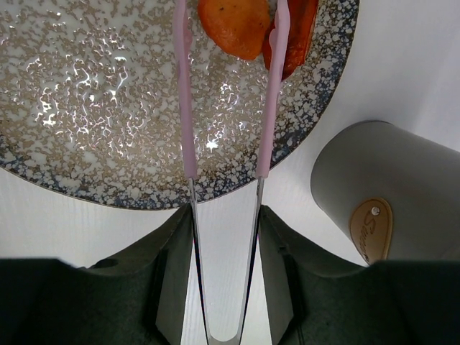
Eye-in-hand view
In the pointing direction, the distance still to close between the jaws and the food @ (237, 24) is 9.2 cm.
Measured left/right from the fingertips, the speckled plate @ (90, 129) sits 9.7 cm to the left.
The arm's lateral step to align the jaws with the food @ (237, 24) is 0.5 cm to the right.
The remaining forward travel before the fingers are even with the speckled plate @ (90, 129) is 6.8 cm.
